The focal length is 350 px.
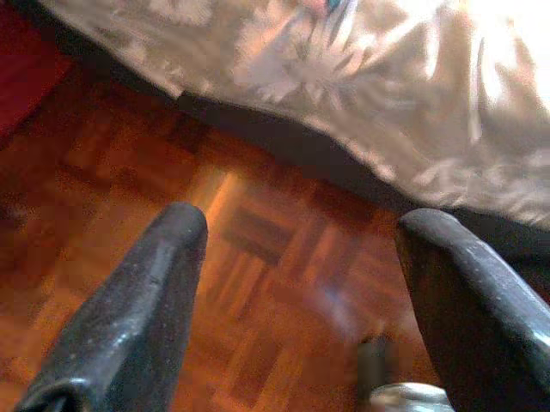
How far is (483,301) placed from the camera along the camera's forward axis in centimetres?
6.1

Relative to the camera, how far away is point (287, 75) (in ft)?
1.171

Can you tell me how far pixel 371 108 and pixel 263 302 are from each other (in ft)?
1.490

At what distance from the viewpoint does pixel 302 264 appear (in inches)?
27.02

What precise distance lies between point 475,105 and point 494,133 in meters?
0.035

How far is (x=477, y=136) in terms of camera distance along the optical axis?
1.040 feet

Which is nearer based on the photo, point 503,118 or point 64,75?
point 503,118

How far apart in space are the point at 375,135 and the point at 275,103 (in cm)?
12.4

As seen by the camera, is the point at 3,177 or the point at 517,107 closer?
the point at 517,107

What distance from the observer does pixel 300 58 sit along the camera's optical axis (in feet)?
1.085

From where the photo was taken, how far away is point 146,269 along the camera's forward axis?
0.210 ft

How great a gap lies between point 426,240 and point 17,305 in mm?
937

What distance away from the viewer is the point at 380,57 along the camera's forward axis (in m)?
0.301

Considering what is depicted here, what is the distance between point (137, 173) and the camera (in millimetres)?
782

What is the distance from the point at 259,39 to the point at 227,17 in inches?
1.47

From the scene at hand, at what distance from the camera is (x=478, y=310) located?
0.062 metres

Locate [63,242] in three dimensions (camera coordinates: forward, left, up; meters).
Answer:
(0.783, 0.482, -0.086)

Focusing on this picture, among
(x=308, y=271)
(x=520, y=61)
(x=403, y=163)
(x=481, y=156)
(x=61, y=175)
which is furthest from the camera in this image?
(x=61, y=175)

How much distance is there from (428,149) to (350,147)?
0.111m

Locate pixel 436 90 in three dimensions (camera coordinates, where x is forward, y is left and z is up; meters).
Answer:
(0.301, -0.139, 0.099)

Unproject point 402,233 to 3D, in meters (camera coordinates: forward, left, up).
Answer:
(0.098, -0.036, -0.008)

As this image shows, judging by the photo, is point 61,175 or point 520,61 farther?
point 61,175

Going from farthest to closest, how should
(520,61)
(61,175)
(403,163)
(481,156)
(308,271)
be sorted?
(61,175)
(308,271)
(403,163)
(481,156)
(520,61)
